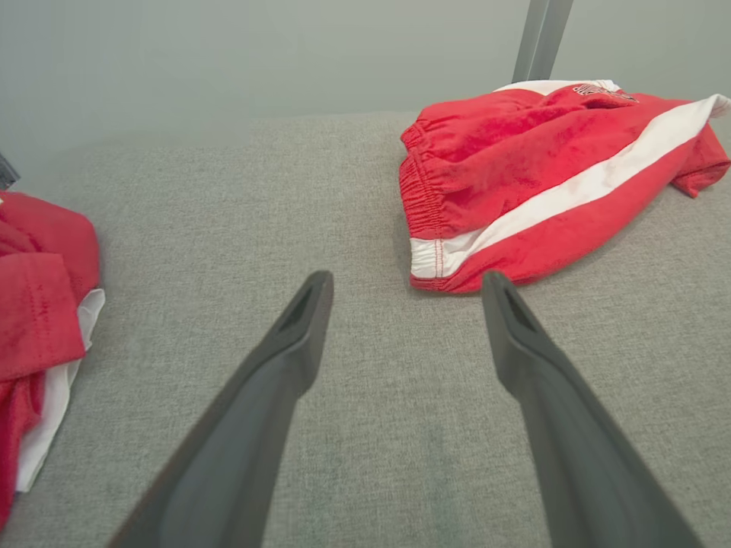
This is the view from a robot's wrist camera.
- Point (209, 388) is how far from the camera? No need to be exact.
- ~20 cm
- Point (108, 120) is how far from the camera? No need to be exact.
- ~67 cm
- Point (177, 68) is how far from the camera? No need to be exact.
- ~62 cm
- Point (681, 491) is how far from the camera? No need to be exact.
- ~16 cm
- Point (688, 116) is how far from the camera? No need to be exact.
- ~24 cm
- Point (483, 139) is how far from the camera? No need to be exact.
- ~23 cm
